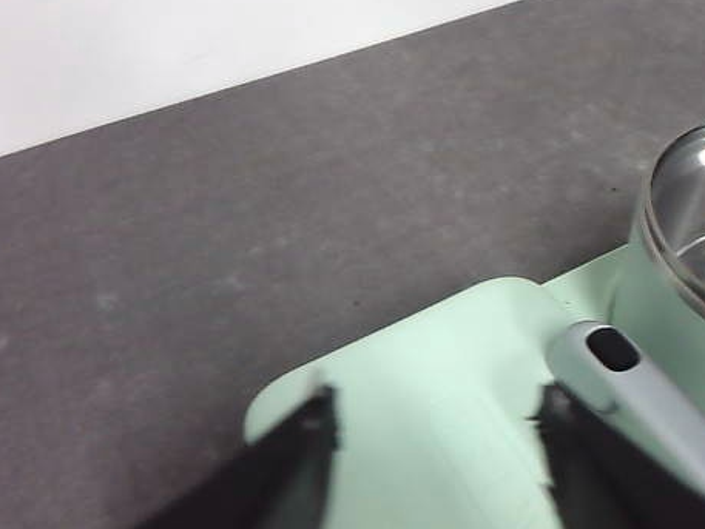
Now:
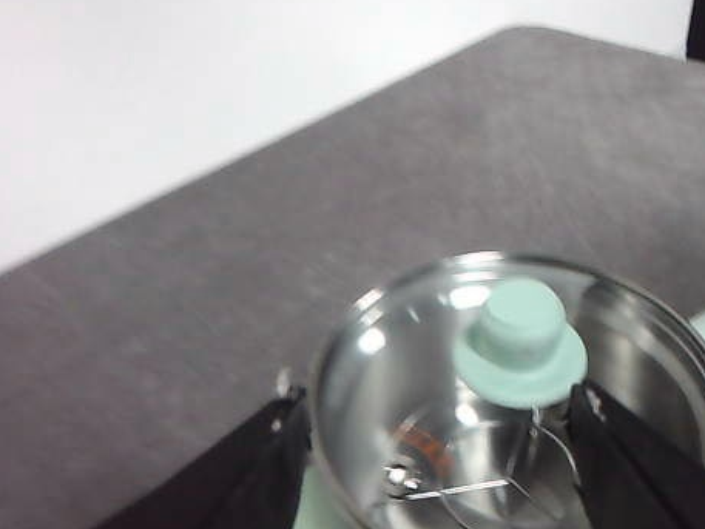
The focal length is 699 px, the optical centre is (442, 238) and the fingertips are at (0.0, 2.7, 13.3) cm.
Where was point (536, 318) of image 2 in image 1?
out of view
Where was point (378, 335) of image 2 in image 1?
out of view
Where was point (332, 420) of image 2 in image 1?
[655, 205]
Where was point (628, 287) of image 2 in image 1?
out of view
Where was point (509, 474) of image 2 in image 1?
out of view
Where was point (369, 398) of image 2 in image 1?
[688, 201]
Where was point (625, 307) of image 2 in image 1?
out of view
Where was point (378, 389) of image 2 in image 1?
[697, 197]
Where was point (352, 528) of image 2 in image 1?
[671, 279]
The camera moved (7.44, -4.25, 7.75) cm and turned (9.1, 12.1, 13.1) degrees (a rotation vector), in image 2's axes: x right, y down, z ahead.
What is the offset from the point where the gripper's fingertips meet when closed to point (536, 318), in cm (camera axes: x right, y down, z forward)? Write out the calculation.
Match in image 1: out of view, so can't triangulate
Depth by eye ≈ 24.5 cm
Right of the camera = (x − centre x) × depth ÷ focal length = (536 − 442) × 24.5 ÷ 699 = 3.3 cm
Down from the camera = (y − centre y) × depth ÷ focal length = (318 − 238) × 24.5 ÷ 699 = 2.8 cm
From the fingertips = (right, down, depth) − fingertips = (3.3, 2.8, 24.5) − (0.0, 2.7, 13.3) = (3.3, 0.1, 11.2) cm
Between the fingers? no
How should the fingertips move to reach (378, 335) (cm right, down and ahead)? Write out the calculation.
Match in image 1: out of view, so can't triangulate
Depth by eye ≈ 30.6 cm
Right of the camera = (x − centre x) × depth ÷ focal length = (378 − 442) × 30.6 ÷ 699 = -2.8 cm
Down from the camera = (y − centre y) × depth ÷ focal length = (335 − 238) × 30.6 ÷ 699 = 4.2 cm
From the fingertips = (right, down, depth) − fingertips = (-2.8, 4.2, 30.6) − (0.0, 2.7, 13.3) = (-2.8, 1.5, 17.3) cm
Between the fingers? no
